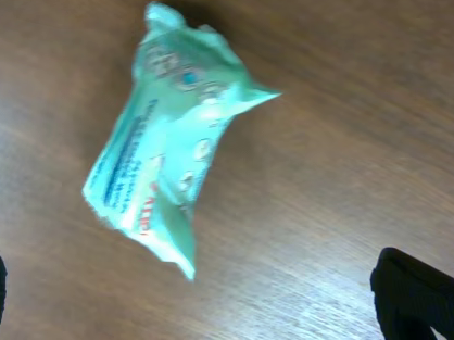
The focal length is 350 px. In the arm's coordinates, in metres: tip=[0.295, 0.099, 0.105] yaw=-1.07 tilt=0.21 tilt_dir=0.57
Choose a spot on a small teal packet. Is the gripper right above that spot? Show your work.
Small teal packet: at (194, 86)
Going straight down, the gripper lands at: (202, 166)
Offset right in the picture ≈ -0.004 m
Offset up in the picture ≈ 0.043 m
Picture right, in the arm's axes = (cos(yaw), sin(yaw)) = (cos(-1.07), sin(-1.07)) = (0.480, -0.877)
Picture up, in the arm's axes = (-sin(yaw), cos(yaw)) = (0.877, 0.480)
Move = offset right × picture right + offset up × picture up = -0.004 × (0.480, -0.877) + 0.043 × (0.877, 0.480) = (0.036, 0.024) m
Goal = tip + move = (0.295, 0.099) + (0.036, 0.024) = (0.331, 0.123) m
Distance to move = √(0.036² + 0.024²) = 0.043 m
Lined up (within 0.02 m)? 0.043 ≥ 0.02, so no
